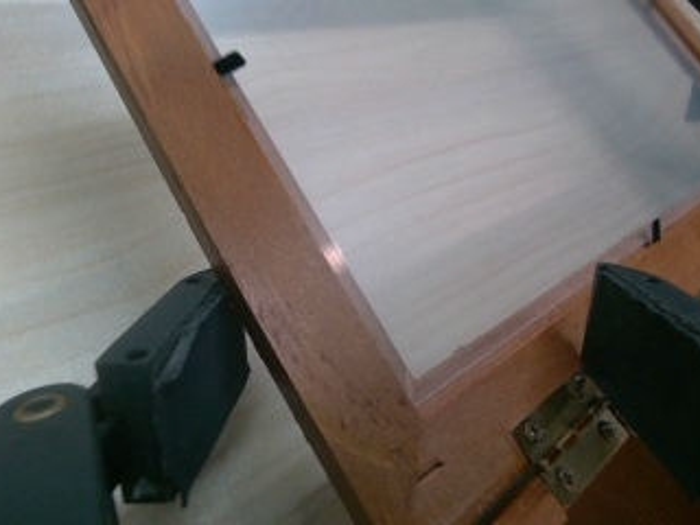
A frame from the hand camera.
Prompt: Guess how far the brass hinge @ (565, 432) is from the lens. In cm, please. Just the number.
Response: 7.7

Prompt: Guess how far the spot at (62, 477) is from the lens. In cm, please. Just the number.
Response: 5.0

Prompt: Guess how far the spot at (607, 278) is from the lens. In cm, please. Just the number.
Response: 8.4

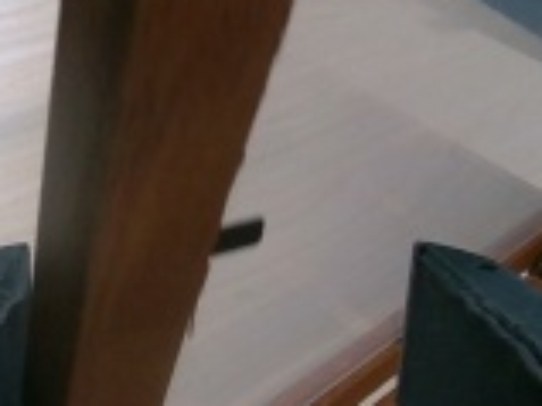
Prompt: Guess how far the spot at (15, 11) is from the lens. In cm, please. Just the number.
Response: 38.7

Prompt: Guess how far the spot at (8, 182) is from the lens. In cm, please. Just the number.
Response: 29.1

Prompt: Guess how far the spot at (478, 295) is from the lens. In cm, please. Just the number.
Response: 8.7

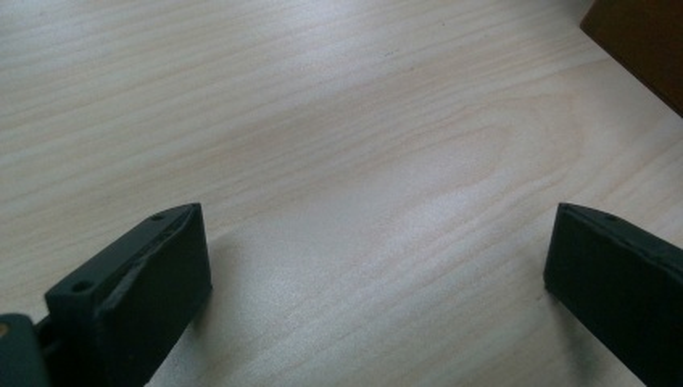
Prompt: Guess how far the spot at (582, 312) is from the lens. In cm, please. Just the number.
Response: 7.7

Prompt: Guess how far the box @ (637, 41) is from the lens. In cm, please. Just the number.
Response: 12.9

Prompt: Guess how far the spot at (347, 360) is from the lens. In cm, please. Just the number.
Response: 8.9

